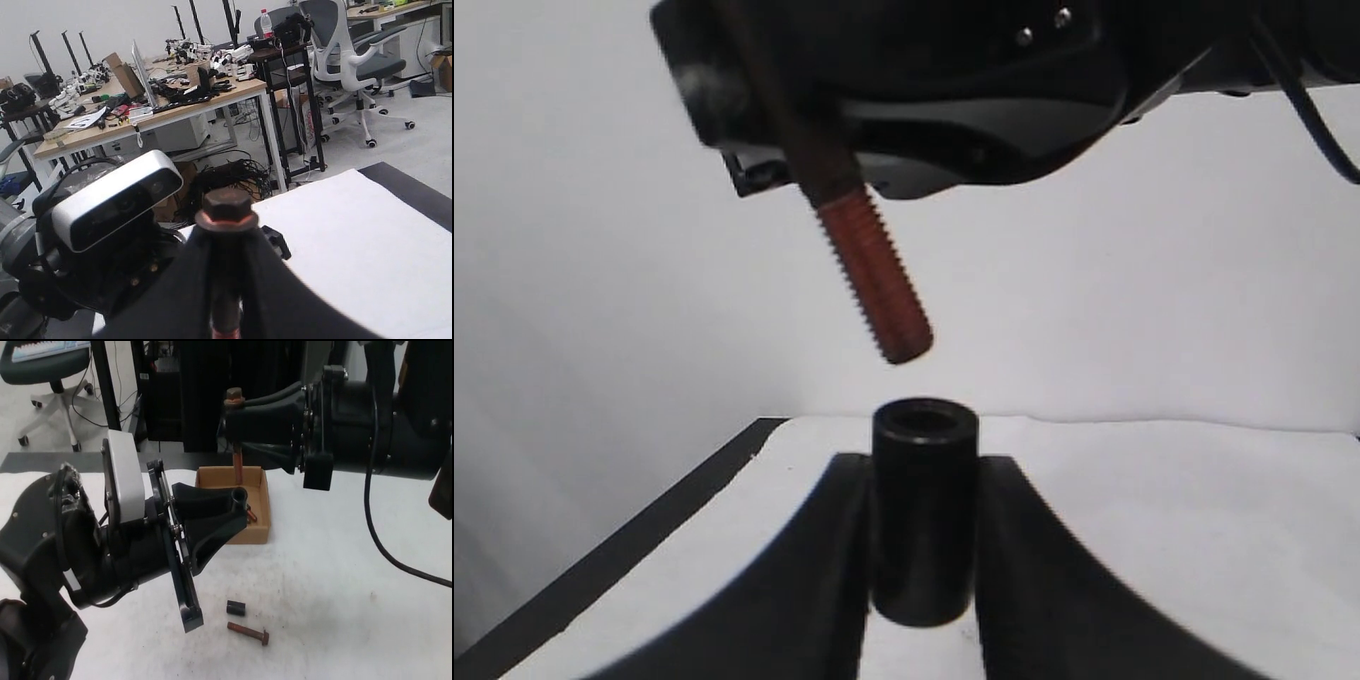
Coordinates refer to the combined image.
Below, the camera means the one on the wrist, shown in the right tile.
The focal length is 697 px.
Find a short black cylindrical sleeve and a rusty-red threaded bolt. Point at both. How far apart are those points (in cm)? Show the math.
Short black cylindrical sleeve: pixel (924, 496), depth: about 10.6 cm
Rusty-red threaded bolt: pixel (875, 284), depth: about 10.3 cm
Gap across the image: about 3.3 cm
Depth gap = 10.6 - 10.3 = 0.3 cm
Total distance = sqrt(gap across the image^2 + depth gap^2) = sqrt(3.3^2 + 0.3^2) = 3.3 cm
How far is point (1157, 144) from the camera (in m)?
0.592
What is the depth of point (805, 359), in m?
0.806
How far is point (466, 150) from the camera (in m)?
0.821
